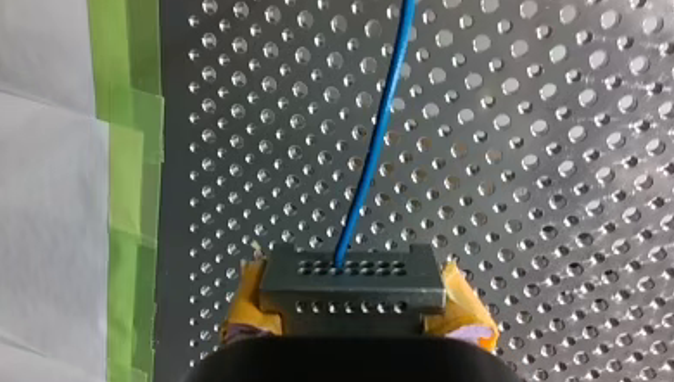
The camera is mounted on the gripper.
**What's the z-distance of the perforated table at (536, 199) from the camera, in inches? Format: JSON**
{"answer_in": 11.9}

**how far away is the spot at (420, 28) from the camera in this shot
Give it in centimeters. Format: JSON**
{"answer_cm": 28.8}

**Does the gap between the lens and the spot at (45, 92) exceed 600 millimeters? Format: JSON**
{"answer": false}

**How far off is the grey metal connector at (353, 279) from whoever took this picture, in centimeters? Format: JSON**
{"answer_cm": 11.9}

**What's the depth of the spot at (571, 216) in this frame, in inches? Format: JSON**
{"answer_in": 11.9}

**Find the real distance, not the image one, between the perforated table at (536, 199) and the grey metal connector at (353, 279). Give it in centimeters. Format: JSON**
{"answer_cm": 21.5}

